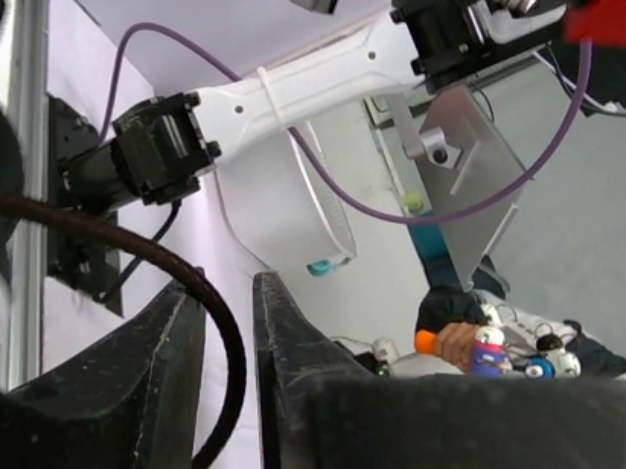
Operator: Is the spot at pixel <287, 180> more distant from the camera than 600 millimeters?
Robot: Yes
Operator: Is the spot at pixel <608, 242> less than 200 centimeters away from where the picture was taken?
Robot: No
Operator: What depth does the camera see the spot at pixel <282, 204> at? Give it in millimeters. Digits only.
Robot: 911
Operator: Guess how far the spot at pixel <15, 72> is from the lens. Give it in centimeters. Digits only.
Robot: 54.8
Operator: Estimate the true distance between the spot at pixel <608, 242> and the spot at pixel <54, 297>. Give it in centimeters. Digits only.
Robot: 256.1
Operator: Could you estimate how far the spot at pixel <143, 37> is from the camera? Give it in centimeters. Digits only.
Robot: 76.5
